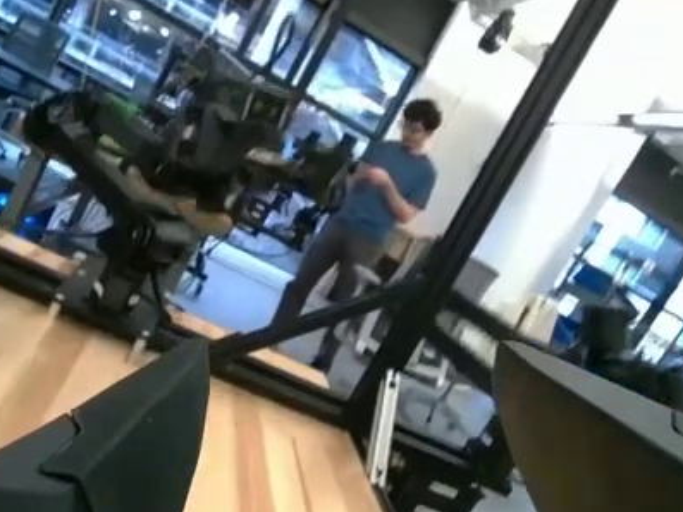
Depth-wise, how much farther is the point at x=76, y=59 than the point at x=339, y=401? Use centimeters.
roughly 316 centimetres

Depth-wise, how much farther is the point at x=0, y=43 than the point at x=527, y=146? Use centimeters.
roughly 303 centimetres

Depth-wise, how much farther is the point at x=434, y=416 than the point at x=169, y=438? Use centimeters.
roughly 350 centimetres

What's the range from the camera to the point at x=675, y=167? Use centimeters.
roughly 473 centimetres

